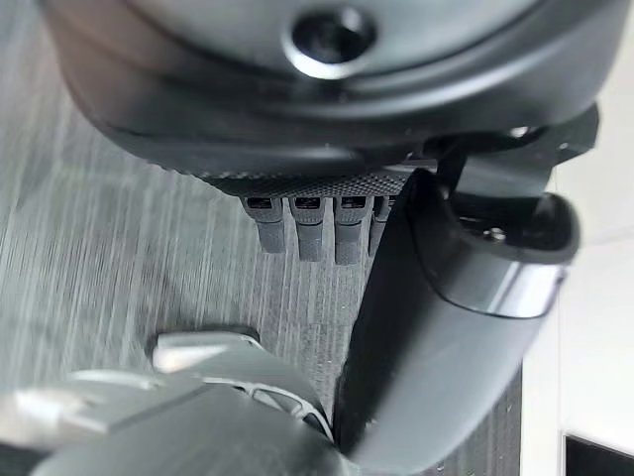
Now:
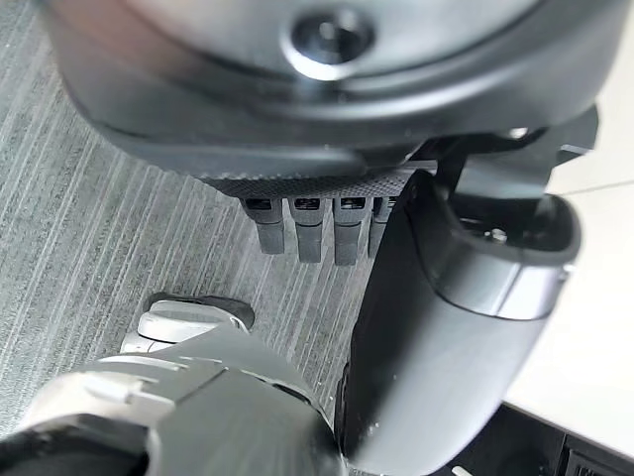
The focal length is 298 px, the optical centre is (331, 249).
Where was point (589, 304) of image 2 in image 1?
out of view
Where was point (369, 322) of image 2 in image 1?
on the gripper
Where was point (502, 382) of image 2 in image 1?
on the gripper
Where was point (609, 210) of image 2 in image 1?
out of view
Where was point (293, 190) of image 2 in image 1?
on the gripper
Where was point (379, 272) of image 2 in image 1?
on the gripper
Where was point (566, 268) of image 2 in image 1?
on the gripper
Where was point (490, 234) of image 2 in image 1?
on the gripper
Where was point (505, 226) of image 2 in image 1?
on the gripper
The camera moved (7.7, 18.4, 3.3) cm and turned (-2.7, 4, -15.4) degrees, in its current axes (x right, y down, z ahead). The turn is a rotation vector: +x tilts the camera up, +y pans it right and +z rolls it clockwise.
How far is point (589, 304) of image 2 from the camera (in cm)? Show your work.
Same point in image 1: out of view, so can't triangulate
Estimated depth ≈ 46.4 cm
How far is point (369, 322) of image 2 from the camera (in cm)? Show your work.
Same point in image 1: it moves with the camera, so can't triangulate
Estimated depth ≈ 7.6 cm
